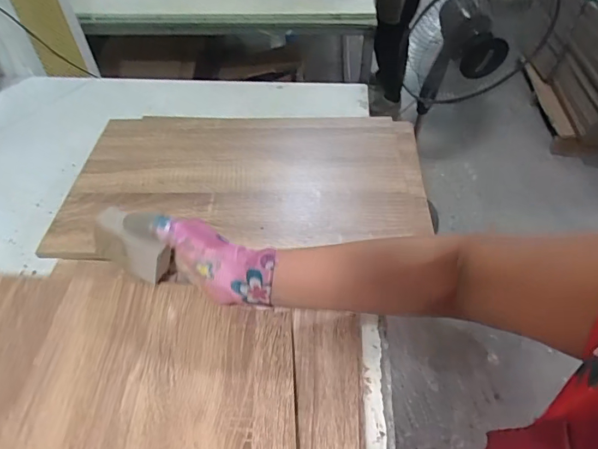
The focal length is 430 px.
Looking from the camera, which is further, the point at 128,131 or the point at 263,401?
the point at 128,131

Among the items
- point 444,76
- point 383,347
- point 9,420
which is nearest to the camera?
point 9,420

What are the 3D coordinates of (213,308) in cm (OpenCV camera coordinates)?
(-8.5, 8.3, 42.7)

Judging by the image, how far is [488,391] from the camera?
57.29 inches

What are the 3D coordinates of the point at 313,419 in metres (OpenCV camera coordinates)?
(0.013, 0.174, 0.384)

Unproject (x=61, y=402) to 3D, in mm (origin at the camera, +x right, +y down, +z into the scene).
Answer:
(-188, 140, 341)

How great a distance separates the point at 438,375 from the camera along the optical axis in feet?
4.889

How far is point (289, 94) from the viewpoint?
112.4 centimetres

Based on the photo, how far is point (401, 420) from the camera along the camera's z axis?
1.400 m

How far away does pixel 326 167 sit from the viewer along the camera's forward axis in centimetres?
75.6

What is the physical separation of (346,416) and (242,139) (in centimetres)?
57.4

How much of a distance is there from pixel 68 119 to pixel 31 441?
886 millimetres

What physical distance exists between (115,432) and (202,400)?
0.068 m

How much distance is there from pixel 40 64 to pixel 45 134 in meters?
0.316

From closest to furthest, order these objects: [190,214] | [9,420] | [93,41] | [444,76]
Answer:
[9,420] < [190,214] < [444,76] < [93,41]

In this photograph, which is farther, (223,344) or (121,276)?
(121,276)

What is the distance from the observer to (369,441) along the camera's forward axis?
51.6cm

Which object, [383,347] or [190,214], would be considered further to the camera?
[190,214]

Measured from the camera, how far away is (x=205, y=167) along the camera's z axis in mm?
770

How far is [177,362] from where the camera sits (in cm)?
38.2

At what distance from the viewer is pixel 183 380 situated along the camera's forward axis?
37.1cm

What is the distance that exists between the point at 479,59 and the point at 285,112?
1.750 ft
